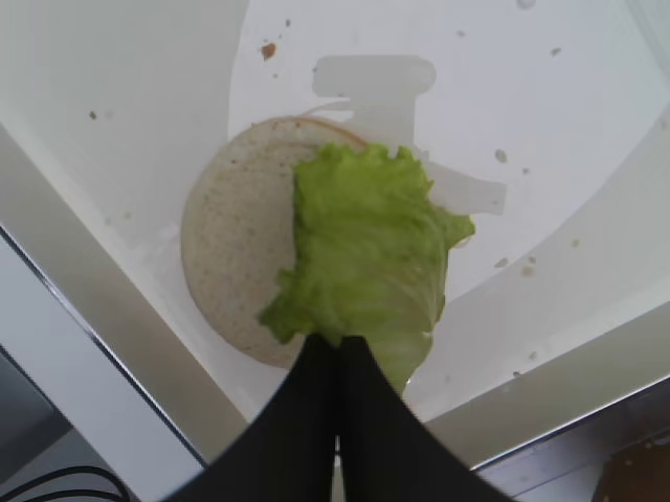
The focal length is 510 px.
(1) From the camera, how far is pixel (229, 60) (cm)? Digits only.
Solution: 17.2
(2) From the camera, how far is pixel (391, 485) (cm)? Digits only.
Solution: 6.4
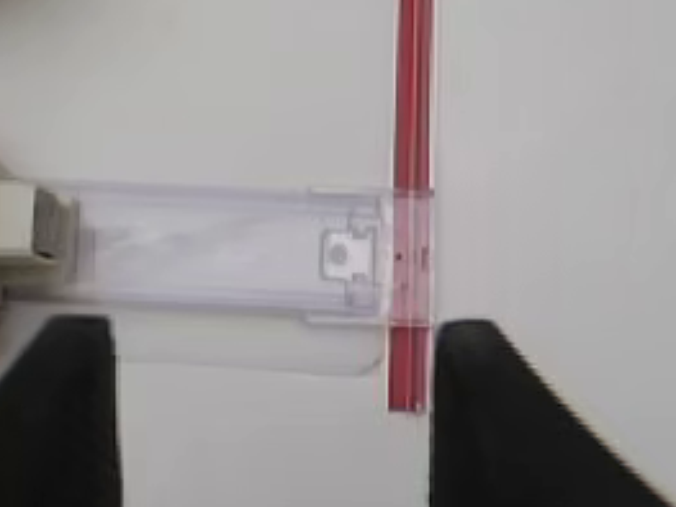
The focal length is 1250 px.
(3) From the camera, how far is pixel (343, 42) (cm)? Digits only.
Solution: 36.4
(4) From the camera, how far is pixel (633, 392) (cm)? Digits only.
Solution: 35.0
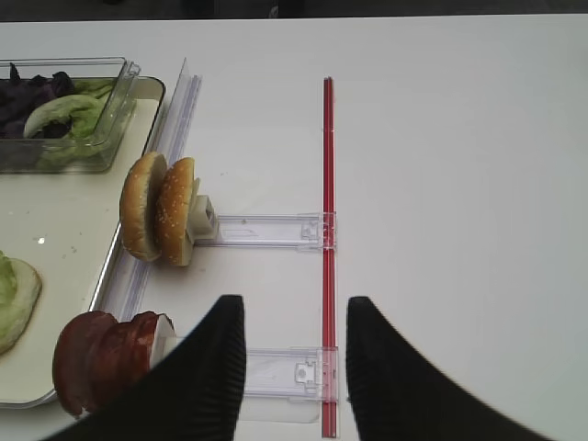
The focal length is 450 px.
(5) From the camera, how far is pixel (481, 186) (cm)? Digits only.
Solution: 43.8
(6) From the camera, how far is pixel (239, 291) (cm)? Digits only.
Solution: 37.7
